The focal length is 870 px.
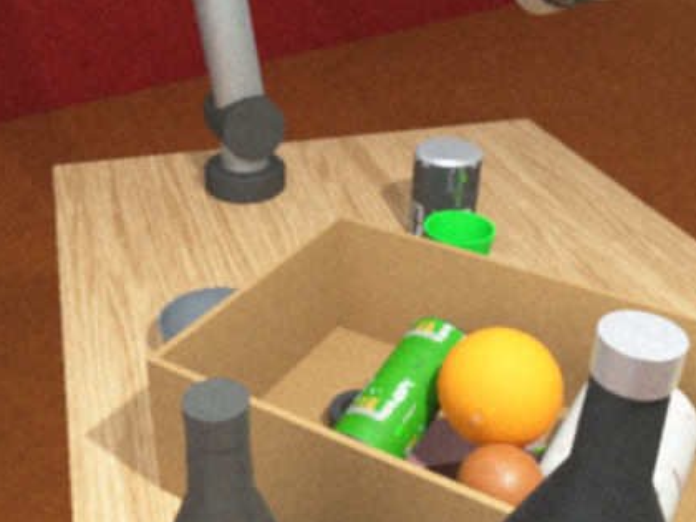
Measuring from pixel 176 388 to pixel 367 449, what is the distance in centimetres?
14.5

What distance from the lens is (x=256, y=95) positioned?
40.13 inches

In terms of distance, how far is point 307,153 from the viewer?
3.957 feet

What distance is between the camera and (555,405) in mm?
560

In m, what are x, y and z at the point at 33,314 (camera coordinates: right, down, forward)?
(-0.786, 0.133, 2.137)

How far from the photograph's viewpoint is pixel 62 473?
5.463 feet

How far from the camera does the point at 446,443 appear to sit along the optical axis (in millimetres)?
638

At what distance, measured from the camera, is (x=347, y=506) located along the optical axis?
54.2 cm

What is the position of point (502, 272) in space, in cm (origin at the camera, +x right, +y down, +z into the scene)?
(12.6, 1.0, 71.4)

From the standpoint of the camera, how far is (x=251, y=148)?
3.387ft

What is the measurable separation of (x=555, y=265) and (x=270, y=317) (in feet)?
1.246

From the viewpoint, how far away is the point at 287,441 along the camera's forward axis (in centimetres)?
54.5

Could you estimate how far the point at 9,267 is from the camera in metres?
2.328

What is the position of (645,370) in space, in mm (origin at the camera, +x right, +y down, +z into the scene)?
(100, 37, 297)
